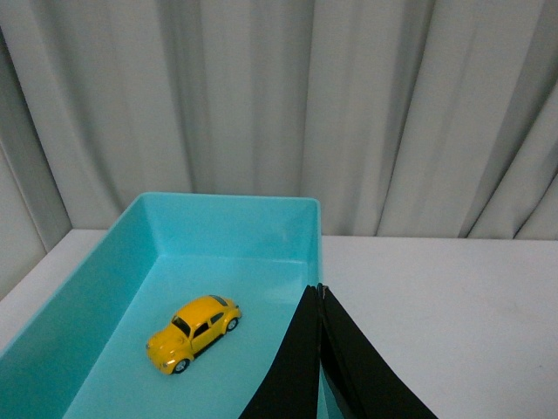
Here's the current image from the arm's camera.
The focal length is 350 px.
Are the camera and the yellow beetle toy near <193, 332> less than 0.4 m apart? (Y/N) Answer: Y
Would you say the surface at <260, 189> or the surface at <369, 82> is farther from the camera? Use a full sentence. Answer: In this photo, of the surface at <260, 189> and the surface at <369, 82>, the more distant one is the surface at <260, 189>.
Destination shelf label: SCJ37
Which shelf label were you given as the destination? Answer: SCJ37
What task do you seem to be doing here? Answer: Picking or placing a small item
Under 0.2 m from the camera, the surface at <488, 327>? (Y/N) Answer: N
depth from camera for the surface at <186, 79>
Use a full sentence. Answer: The estimated depth of the surface at <186, 79> from the camera is 0.431 m.
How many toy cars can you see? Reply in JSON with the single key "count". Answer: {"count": 1}
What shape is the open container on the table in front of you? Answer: A rectangular box
